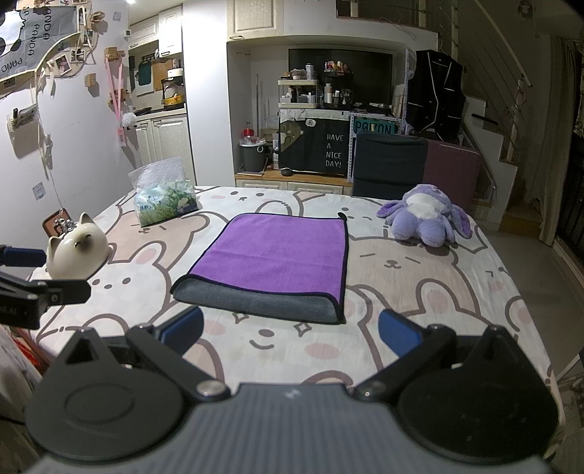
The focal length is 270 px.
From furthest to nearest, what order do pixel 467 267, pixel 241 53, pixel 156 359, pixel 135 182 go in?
pixel 241 53 > pixel 135 182 > pixel 467 267 > pixel 156 359

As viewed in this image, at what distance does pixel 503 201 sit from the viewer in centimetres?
196.1

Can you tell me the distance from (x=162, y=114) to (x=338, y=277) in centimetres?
259.0

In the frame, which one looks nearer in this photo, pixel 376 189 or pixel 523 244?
pixel 376 189

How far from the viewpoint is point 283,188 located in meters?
2.43

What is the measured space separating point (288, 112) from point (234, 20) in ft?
3.19

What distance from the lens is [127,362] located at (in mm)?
79

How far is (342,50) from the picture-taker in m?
1.97

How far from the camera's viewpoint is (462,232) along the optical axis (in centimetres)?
60.9

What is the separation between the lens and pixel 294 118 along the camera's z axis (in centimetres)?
214.7

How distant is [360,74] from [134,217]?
229.6 centimetres

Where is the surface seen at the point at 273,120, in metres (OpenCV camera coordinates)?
(-0.189, -1.288, 2.536)

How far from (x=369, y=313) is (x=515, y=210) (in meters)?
2.76

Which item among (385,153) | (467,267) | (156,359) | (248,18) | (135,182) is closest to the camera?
(156,359)

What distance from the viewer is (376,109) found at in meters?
2.13

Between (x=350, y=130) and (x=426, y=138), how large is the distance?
2.065 feet

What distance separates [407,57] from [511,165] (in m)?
1.32

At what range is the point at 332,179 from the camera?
2341 mm

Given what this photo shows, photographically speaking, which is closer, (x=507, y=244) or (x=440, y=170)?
(x=440, y=170)

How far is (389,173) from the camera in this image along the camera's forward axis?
1.33 metres

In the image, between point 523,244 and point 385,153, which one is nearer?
point 385,153

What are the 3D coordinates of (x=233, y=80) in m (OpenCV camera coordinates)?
(-0.511, -1.477, 2.024)

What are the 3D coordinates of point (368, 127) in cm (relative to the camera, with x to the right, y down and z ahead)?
(62.2, -98.1, 199.3)
